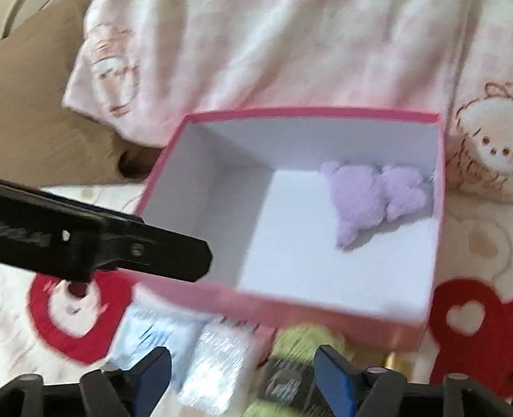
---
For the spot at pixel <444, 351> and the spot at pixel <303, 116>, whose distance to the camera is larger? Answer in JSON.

{"answer": "spot at pixel <303, 116>"}

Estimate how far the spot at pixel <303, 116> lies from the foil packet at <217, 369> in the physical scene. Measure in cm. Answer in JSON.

{"answer_cm": 26.6}

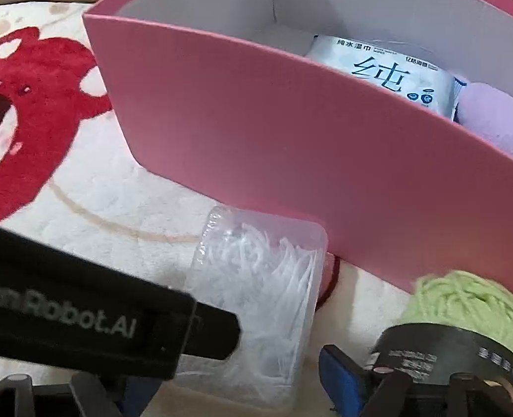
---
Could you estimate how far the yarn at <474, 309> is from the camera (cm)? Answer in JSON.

{"answer_cm": 11.7}

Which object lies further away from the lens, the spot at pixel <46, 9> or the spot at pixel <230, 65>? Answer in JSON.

{"answer": "spot at pixel <46, 9>"}

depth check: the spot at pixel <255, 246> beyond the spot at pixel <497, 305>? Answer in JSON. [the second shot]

{"answer": true}

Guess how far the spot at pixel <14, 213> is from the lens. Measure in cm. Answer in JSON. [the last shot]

{"answer_cm": 19.7}

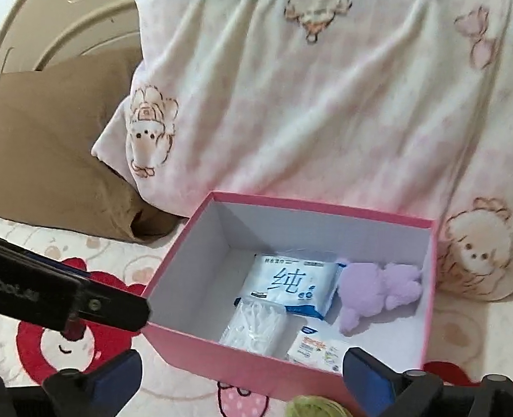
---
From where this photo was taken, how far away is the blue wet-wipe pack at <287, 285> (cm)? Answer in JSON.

{"answer_cm": 45.2}

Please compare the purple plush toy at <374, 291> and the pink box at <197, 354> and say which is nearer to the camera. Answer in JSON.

{"answer": "pink box"}

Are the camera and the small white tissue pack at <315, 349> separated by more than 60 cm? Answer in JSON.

{"answer": false}

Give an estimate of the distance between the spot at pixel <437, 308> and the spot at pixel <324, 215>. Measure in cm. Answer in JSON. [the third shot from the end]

{"answer_cm": 16.1}

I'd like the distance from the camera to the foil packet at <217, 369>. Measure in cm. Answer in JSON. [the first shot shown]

{"answer_cm": 32.6}

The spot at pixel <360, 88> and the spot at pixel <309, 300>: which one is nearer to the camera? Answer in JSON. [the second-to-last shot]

{"answer": "spot at pixel <360, 88>"}

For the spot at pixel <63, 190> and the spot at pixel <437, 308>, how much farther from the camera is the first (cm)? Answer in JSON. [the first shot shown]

{"answer_cm": 30.2}

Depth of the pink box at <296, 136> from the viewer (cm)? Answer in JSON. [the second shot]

{"answer_cm": 13.7}

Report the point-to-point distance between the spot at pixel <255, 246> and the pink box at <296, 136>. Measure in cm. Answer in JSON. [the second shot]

{"answer_cm": 5.7}

